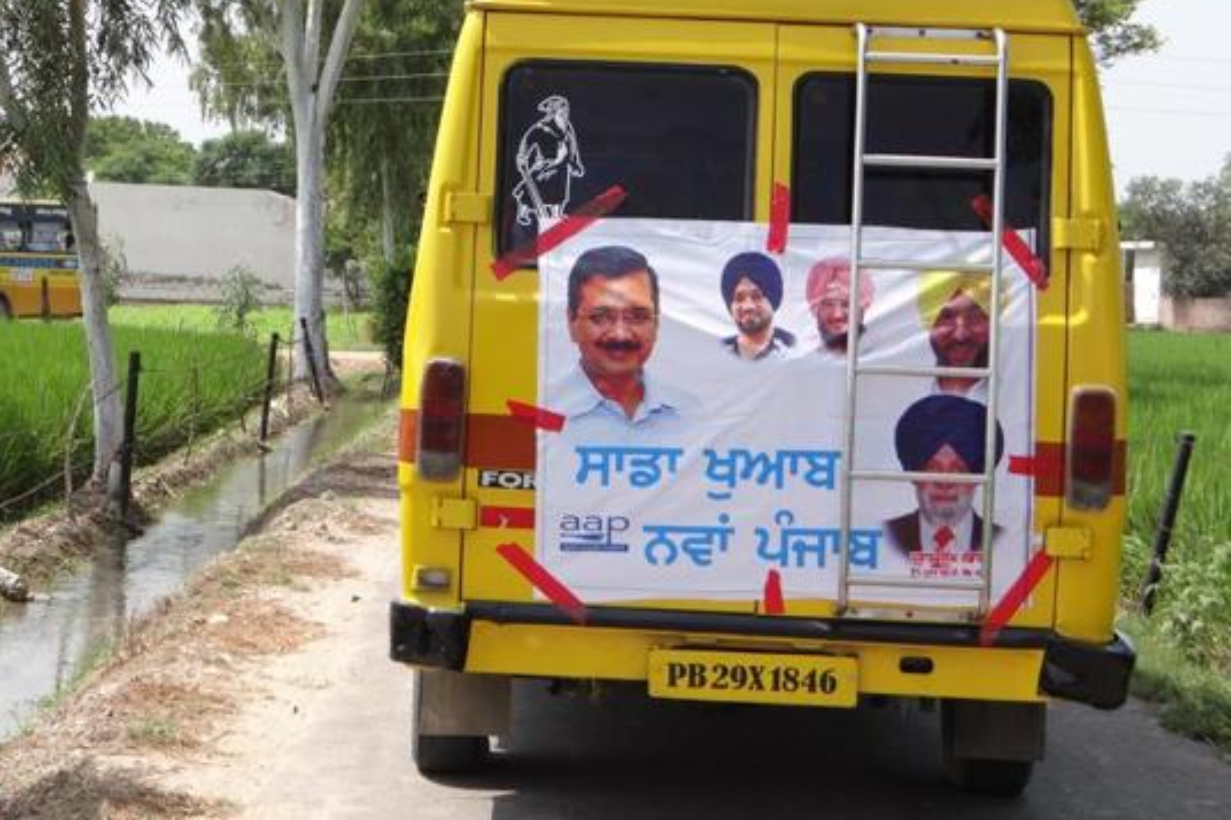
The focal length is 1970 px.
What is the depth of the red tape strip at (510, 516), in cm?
633.6
